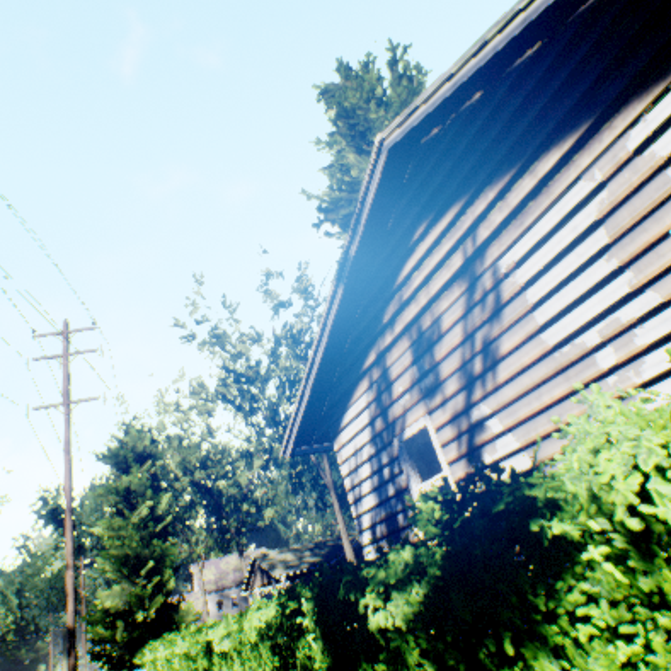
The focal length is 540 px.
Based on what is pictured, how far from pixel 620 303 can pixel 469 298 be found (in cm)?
196

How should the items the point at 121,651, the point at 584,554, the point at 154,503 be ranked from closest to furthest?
the point at 584,554 → the point at 121,651 → the point at 154,503

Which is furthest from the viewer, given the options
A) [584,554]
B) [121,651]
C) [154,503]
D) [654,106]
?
[154,503]

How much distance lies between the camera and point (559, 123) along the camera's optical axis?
17.5 feet

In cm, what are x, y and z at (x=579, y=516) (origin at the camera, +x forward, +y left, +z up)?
(355, -144, -105)

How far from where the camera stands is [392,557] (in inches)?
208

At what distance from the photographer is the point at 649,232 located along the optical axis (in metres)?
4.69

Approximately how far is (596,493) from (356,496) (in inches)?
271

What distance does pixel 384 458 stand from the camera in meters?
8.86

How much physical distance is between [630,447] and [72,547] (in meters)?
15.9

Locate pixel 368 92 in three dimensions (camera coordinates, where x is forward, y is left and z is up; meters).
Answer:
(19.49, -1.20, 9.08)

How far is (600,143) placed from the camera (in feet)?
16.3

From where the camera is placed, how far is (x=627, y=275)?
4918mm

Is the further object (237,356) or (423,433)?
(237,356)

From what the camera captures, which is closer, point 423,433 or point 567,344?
point 567,344

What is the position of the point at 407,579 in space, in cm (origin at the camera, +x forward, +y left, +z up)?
(511, -61, -209)

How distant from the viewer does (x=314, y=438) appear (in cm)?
1125

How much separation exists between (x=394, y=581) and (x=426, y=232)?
423 cm

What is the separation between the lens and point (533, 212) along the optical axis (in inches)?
226

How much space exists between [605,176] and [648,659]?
145 inches

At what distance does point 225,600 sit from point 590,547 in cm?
8185

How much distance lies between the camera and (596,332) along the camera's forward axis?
5.26 meters

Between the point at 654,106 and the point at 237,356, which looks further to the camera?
the point at 237,356
